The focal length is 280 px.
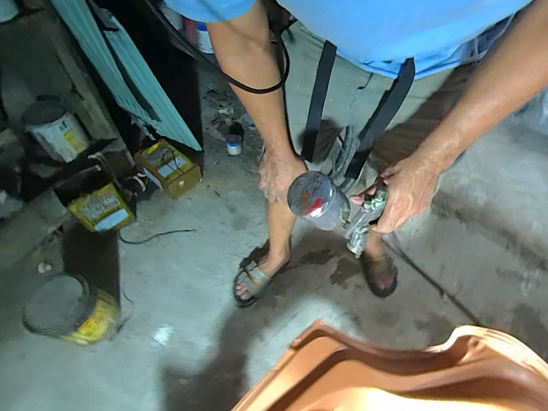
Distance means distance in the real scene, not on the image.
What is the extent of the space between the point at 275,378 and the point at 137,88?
3.396ft

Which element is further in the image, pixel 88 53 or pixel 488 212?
pixel 488 212

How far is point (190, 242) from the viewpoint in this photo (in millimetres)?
1125

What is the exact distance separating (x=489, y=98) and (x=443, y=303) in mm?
875

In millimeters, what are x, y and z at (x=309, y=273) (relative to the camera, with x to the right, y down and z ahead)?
(134, 257, 1063)

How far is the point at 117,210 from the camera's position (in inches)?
41.66

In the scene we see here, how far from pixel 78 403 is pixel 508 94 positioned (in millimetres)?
1204

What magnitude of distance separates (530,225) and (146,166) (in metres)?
1.748

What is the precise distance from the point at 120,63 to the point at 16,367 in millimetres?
996

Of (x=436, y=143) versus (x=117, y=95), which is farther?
(x=117, y=95)

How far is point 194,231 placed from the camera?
3.799 ft

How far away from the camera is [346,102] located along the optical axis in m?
0.540

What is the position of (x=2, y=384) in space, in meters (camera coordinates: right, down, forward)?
(-0.793, 0.524, 0.819)

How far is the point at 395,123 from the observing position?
52.9 centimetres

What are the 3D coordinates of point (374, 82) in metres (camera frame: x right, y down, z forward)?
(0.172, -0.211, 0.480)

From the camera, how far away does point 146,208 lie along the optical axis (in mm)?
1182

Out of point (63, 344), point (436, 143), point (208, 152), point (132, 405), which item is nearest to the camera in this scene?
point (436, 143)

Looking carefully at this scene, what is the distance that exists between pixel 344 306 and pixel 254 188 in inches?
24.05

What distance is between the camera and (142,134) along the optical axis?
1338 millimetres

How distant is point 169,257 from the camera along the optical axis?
108.6 cm

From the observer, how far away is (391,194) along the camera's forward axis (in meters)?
0.439

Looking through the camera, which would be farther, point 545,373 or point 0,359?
point 0,359

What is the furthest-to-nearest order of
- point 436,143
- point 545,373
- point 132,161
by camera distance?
point 132,161 > point 545,373 > point 436,143
